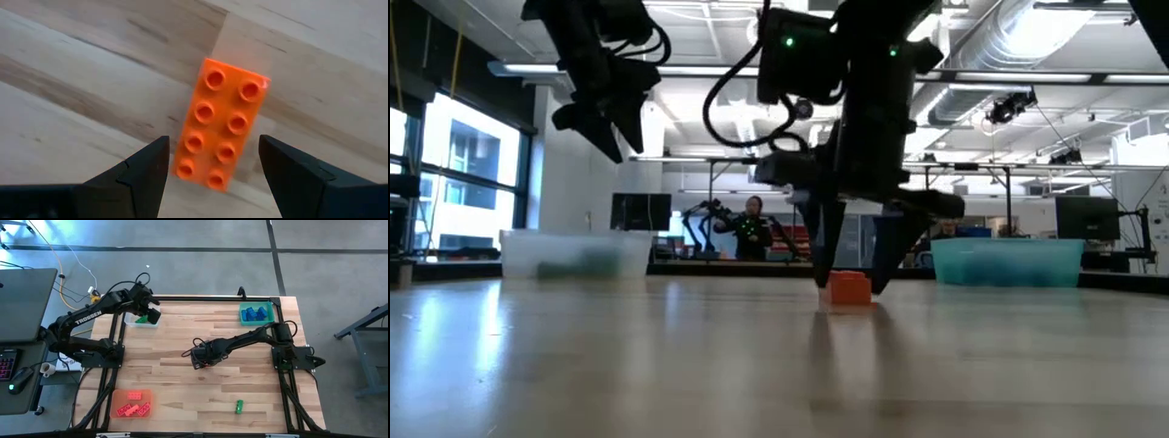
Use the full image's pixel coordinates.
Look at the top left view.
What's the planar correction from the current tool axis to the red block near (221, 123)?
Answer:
Right 0.1 centimetres, up 1.5 centimetres
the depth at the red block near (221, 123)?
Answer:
9.8 centimetres
